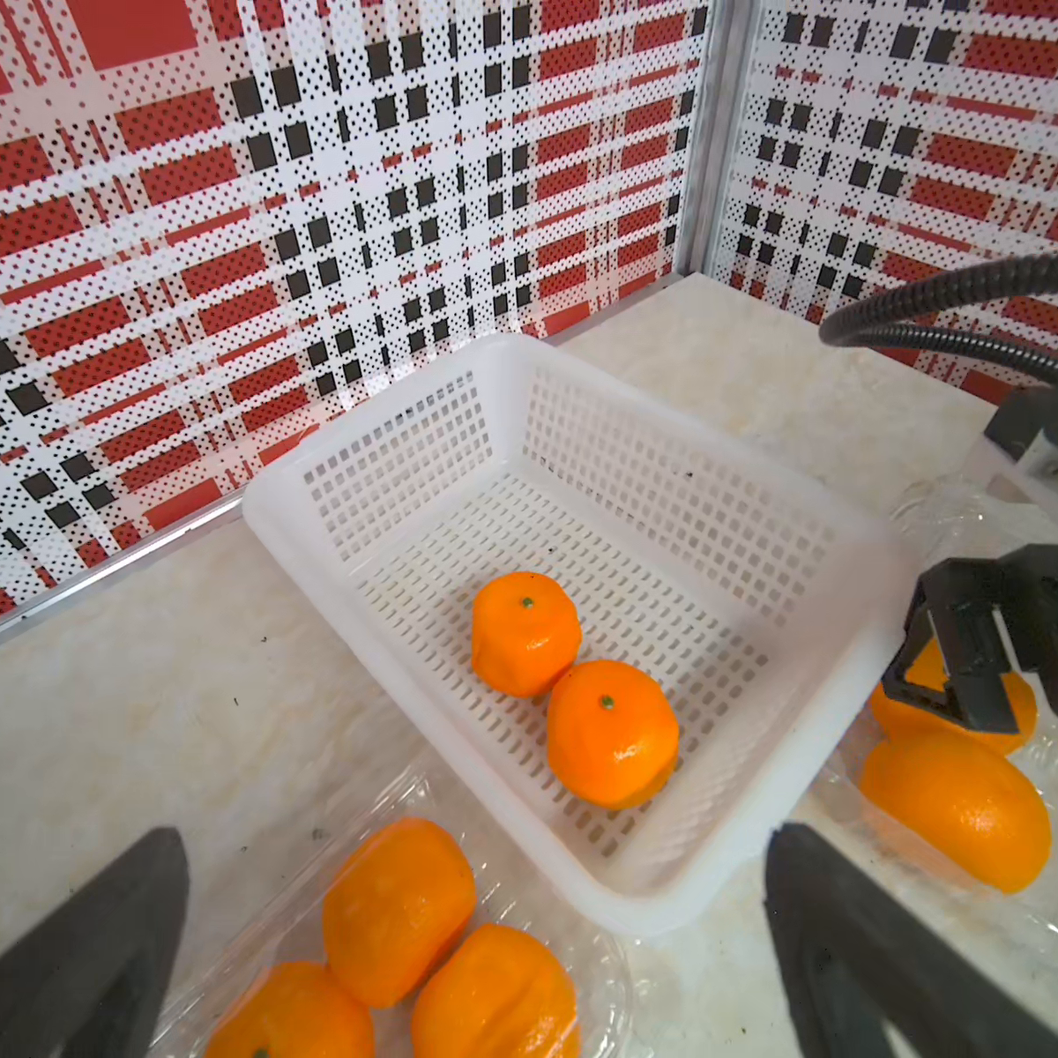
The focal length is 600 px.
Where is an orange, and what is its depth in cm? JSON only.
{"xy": [614, 733], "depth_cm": 31.9}
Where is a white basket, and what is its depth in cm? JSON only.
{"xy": [508, 460], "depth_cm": 54.6}
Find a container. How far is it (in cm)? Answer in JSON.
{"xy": [520, 901], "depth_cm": 32.5}
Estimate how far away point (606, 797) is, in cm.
31.5
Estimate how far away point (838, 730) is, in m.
0.275
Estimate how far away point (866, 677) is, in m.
0.288
